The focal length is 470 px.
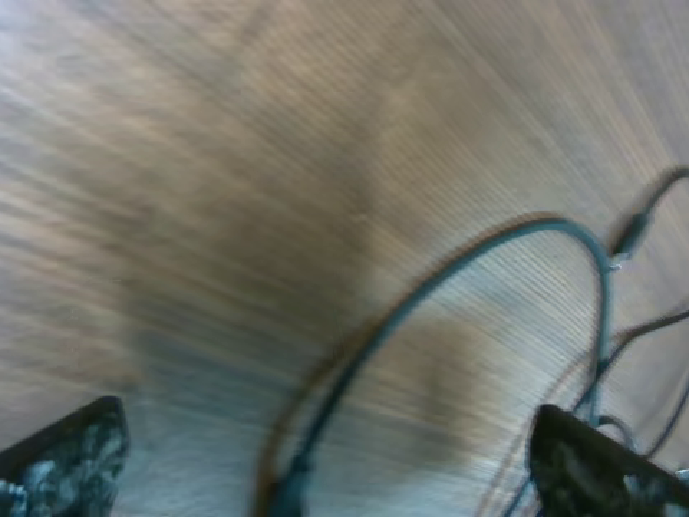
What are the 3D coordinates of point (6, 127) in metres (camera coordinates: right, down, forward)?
(-0.061, -0.024, 0.082)

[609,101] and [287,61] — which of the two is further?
[609,101]

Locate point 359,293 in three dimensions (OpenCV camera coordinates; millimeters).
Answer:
(4, 10, 137)

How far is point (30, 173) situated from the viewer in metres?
0.086

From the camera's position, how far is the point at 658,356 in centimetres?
26.8

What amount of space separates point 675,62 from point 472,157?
4.67 inches

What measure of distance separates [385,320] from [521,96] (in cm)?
8.4

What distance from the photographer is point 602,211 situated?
0.195 metres

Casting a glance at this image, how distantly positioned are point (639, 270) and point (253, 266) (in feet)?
0.653

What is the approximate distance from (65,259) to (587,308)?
20.4 centimetres

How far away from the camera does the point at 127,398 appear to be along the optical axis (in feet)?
0.352

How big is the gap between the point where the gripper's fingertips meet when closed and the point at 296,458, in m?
0.054

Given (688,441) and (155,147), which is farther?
(688,441)

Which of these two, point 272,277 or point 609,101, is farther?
point 609,101

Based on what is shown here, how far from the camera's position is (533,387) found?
20.3 cm

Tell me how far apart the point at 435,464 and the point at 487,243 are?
0.088m

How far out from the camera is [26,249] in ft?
0.291

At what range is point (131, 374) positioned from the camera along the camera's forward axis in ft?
0.349

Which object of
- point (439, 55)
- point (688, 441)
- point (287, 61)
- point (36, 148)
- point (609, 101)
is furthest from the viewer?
point (688, 441)

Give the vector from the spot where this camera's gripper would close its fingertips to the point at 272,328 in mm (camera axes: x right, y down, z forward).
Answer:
(-16, -16, 28)

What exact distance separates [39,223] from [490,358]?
6.07 inches

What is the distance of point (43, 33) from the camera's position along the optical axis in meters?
0.081

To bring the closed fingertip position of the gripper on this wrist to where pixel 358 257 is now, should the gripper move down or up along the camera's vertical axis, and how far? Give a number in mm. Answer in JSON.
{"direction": "up", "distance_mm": 34}

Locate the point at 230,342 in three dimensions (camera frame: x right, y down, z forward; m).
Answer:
(-0.029, 0.021, 0.118)

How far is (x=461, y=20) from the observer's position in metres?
0.130

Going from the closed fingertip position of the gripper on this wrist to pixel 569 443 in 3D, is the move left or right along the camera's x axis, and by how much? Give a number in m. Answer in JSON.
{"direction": "right", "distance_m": 0.043}

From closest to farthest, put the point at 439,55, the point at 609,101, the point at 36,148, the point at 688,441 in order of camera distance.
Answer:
the point at 36,148, the point at 439,55, the point at 609,101, the point at 688,441
